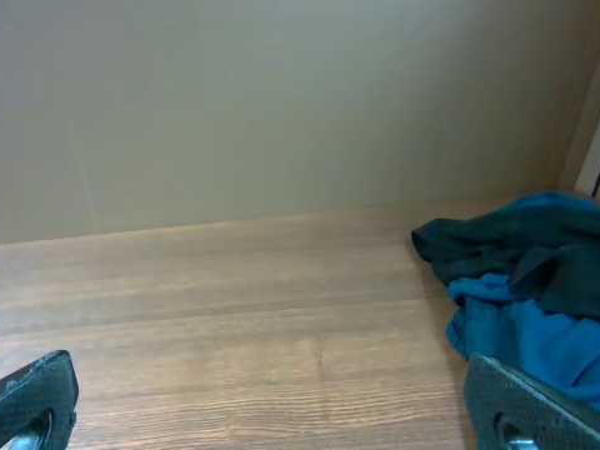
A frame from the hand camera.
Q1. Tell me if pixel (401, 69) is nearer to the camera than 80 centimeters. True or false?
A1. True

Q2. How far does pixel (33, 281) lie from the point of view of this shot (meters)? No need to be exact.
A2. About 0.49 meters.

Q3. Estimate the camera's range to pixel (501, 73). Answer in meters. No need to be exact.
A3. Roughly 0.58 meters from the viewpoint.

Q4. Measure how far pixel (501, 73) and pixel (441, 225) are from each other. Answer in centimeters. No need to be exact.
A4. 27 centimeters

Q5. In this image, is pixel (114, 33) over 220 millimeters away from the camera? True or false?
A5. True

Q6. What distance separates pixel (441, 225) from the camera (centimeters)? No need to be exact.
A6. 48 centimeters, roughly.

